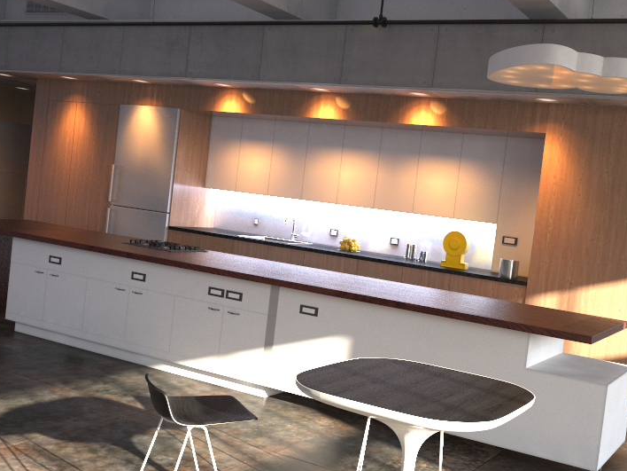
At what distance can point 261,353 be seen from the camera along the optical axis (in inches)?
243

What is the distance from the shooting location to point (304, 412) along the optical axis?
5904mm

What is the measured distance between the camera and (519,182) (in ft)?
25.5

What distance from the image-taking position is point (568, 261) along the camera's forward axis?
22.7 ft

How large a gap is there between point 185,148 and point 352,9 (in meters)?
2.59

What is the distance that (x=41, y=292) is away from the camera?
7.57 m

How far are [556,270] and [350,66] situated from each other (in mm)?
2789

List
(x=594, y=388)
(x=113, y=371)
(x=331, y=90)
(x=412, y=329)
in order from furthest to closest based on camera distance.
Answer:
(x=331, y=90) > (x=113, y=371) > (x=412, y=329) > (x=594, y=388)

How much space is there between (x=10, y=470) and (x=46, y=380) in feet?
6.15

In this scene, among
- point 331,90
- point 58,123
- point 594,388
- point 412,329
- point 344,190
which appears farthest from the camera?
point 58,123

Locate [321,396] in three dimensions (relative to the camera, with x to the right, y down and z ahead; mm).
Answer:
(29, 568, 2776)

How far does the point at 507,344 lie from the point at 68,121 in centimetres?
737

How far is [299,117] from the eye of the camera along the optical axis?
8.68 meters

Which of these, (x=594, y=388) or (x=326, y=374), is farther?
(x=594, y=388)

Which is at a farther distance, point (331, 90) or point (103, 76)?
point (103, 76)

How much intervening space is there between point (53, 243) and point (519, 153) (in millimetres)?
4497

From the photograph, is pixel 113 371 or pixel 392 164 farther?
pixel 392 164

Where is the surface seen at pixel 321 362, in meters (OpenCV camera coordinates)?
(0.06, 0.95, 5.89)

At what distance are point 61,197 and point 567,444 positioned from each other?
7737mm

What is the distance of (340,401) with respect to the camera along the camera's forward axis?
8.95 feet

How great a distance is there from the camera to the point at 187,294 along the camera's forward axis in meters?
6.61

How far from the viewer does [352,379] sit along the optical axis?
3.02 metres

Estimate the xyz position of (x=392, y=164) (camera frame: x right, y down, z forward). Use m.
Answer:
(0.87, -0.78, 8.57)
